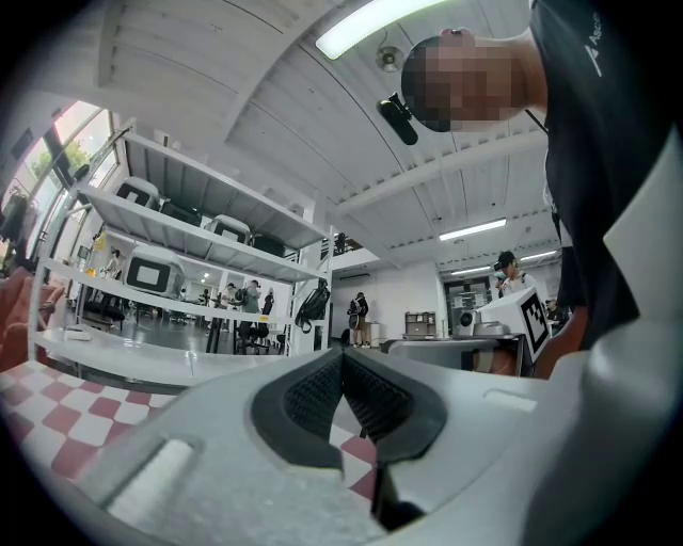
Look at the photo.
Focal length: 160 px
**How far into the scene is the spot at pixel column 393, row 283, counting from the camera?
[A] 17.8 feet
[B] 9.1 feet
[C] 4.7 feet**
[A] 17.8 feet

**I want the one farther from the camera, the spot at pixel column 485, row 236 or the spot at pixel column 425, row 333.
[A] the spot at pixel column 425, row 333
[B] the spot at pixel column 485, row 236**
[A] the spot at pixel column 425, row 333

**what depth is the spot at pixel column 227, row 209 at
[A] 2.4 feet
[B] 4.2 feet
[C] 1.3 feet**
[B] 4.2 feet

**Distance of the spot at pixel column 363, row 285 from the lens?
[A] 34.0 feet
[B] 58.2 feet
[C] 19.9 feet**
[C] 19.9 feet

**In this picture, how far from the camera is the spot at pixel column 408, row 298?
[A] 8.8 feet
[B] 4.8 feet
[C] 30.5 feet
[D] 16.4 feet**
[D] 16.4 feet

**Q: distance between the spot at pixel column 278, row 213 and the spot at pixel column 408, row 298?
[A] 15.7 feet
[B] 26.7 feet**
[A] 15.7 feet

**What is the true 3D distance from the spot at pixel column 485, row 236 to the spot at pixel column 393, row 283?
[A] 21.7 feet
[B] 45.7 feet
[C] 10.3 feet
[D] 96.1 feet**
[C] 10.3 feet

